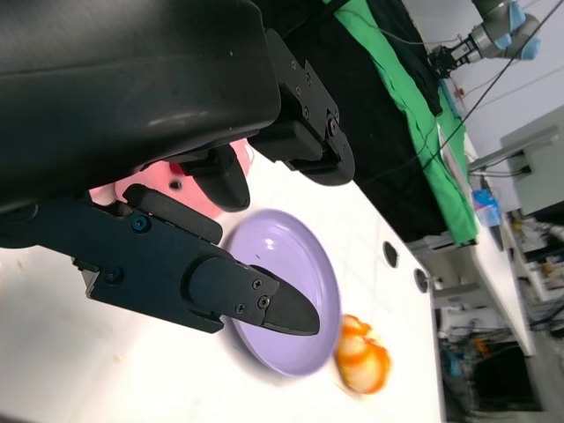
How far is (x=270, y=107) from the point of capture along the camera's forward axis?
9.2cm

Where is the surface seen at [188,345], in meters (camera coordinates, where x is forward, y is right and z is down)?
(0.318, -0.090, 0.122)

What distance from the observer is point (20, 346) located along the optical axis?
226mm

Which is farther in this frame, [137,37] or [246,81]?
[246,81]

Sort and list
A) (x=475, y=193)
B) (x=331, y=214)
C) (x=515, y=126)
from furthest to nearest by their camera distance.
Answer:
(x=515, y=126) > (x=475, y=193) > (x=331, y=214)

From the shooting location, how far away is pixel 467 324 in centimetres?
245.1

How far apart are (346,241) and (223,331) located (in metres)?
0.321

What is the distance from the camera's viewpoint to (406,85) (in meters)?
0.983

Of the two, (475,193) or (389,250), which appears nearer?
(389,250)

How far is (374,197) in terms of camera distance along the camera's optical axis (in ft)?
3.436

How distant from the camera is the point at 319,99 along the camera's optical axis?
0.134 metres

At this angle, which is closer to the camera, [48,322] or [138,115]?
[138,115]

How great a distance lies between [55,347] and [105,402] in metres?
0.054

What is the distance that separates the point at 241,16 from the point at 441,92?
60.97 inches

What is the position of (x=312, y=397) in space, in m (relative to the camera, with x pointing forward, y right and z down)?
(0.417, 0.031, 0.223)

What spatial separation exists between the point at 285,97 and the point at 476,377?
2.915m

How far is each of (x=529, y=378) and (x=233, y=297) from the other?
2.824m

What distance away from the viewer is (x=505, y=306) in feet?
4.018

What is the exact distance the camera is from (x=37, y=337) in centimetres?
23.4

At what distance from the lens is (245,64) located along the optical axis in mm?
84

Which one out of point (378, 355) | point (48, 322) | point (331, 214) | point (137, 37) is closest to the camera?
point (137, 37)

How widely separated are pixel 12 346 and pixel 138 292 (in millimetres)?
205

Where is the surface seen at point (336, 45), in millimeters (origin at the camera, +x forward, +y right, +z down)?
(840, 119, -402)
